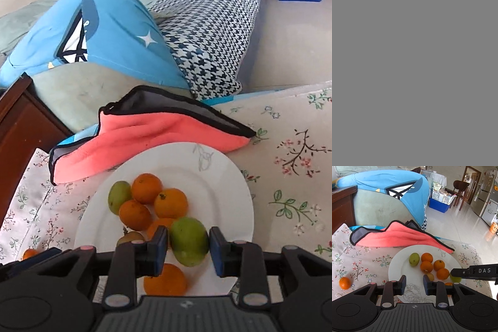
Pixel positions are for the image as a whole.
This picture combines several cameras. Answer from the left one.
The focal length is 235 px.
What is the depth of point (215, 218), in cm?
19.6
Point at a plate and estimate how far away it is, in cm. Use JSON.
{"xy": [220, 179], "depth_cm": 21.1}
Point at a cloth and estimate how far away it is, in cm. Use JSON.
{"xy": [330, 169], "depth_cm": 17.9}
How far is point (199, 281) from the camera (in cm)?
16.6
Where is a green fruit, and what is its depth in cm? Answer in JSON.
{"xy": [189, 240], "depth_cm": 13.0}
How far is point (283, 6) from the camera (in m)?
1.096
